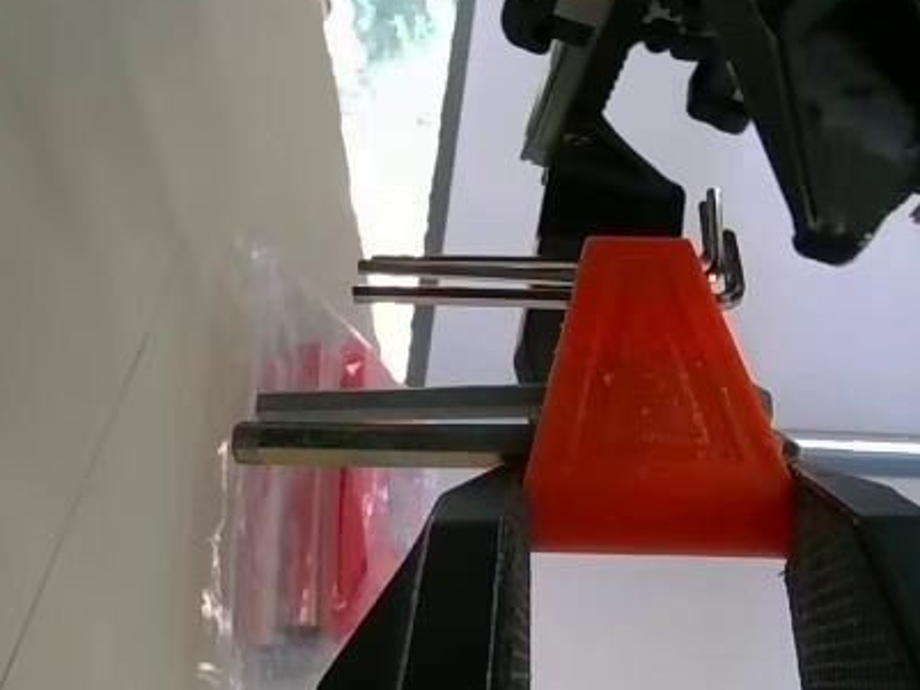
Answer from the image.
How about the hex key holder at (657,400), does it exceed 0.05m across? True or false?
false
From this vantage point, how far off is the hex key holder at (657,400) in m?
The depth is 0.102m.
